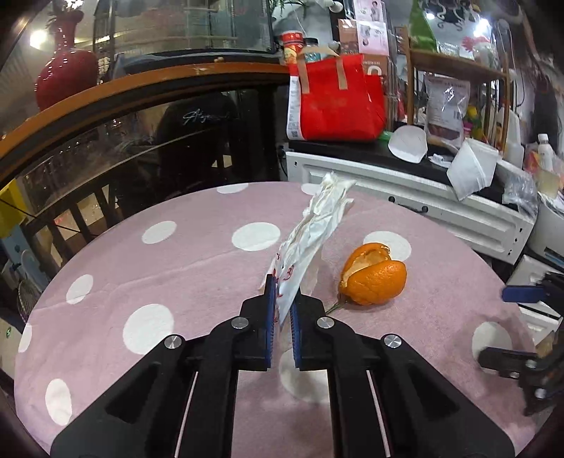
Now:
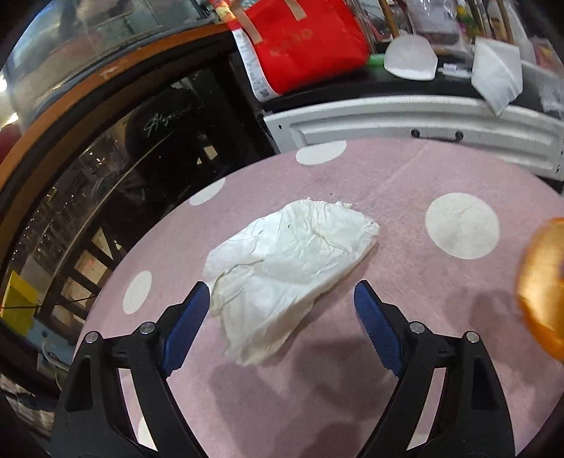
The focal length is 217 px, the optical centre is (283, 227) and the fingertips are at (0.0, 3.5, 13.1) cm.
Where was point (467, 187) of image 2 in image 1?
[400, 232]
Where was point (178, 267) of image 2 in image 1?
[200, 225]
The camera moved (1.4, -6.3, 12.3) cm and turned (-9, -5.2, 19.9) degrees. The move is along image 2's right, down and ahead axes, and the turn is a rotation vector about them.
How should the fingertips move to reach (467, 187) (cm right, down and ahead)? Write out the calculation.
In image 1: (400, 232)
Lens distortion: too large to triangulate
Depth by eye ~ 14.0 cm
Right of the camera ~ 16.7 cm
Down from the camera ~ -3.6 cm
Offset = (right, down, depth) - fingertips = (16.7, -3.6, 14.0) - (0.0, 3.5, 13.1) = (16.7, -7.1, 0.9) cm
Would the fingertips close on that exact spot? no
